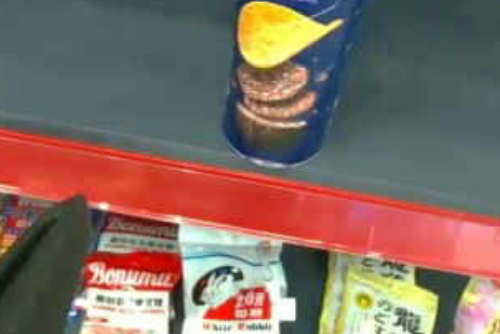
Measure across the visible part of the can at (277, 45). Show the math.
Real size ~ 5.8 cm
Endpoints: (234, 41), (347, 53)
Size in the image = sqrt((347 - 234)**2 + (53 - 41)**2) = 114 px
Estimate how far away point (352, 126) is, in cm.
36.9
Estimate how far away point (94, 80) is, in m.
0.367
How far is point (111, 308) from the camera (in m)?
0.692
